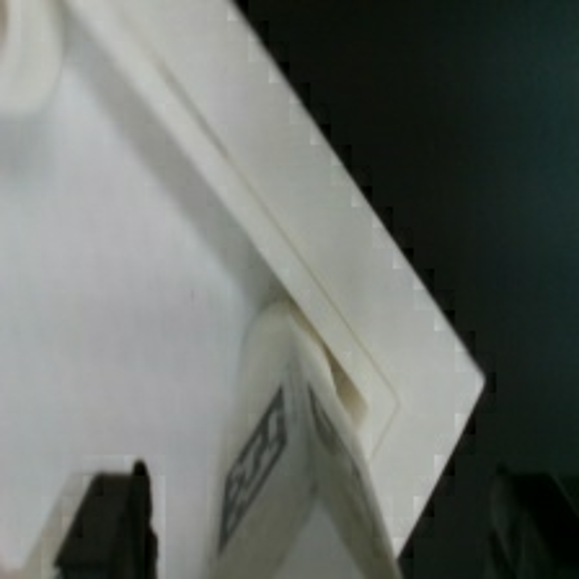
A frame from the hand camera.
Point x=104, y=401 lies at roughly 15.3 cm from the camera.
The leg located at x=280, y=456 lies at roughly 8.2 cm from the camera.
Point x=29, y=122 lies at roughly 13.9 cm from the camera.
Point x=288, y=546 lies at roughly 6.3 cm from the camera.
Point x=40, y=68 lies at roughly 13.2 cm from the camera.
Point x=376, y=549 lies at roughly 7.8 cm from the camera.
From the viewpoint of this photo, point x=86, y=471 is 15.6 cm away.
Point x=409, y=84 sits 14.6 cm from the camera.
